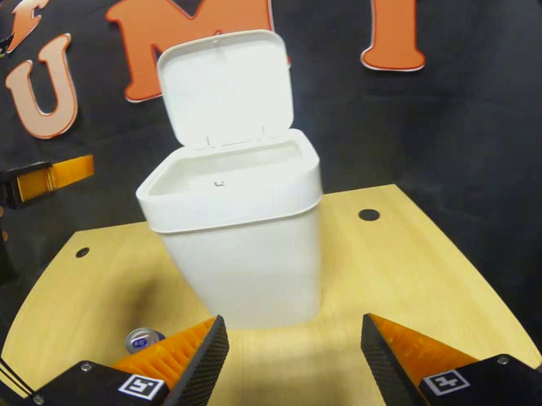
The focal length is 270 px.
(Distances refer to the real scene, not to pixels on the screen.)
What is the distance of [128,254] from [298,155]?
53.9 cm

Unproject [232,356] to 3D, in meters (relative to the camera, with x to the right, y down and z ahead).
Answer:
(-0.063, 0.262, 0.331)

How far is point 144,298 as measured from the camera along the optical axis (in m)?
0.47

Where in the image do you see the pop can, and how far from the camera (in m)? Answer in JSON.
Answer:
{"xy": [143, 338], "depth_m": 0.264}

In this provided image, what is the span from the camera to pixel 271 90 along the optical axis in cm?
35.5

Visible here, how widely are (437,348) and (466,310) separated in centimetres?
34.6

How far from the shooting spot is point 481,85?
0.42 m

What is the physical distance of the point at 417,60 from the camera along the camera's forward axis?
42.8 cm

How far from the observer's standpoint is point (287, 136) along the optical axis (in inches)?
15.13

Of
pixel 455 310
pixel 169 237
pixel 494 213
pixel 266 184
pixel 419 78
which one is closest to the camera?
pixel 266 184

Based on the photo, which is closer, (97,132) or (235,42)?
(235,42)

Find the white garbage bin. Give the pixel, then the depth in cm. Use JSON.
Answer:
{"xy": [238, 236], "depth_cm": 26.7}

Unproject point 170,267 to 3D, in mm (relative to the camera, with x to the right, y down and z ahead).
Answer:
(-229, 162, 545)

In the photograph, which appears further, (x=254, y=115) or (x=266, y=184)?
(x=254, y=115)

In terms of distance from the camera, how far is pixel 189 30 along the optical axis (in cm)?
38.0

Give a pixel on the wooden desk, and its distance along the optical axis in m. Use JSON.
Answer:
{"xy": [418, 277], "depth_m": 0.401}

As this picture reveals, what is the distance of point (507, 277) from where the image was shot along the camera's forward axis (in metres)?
0.53

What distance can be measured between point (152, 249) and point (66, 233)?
1.463ft

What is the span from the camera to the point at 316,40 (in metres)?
0.41

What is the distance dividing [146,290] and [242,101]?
455 millimetres
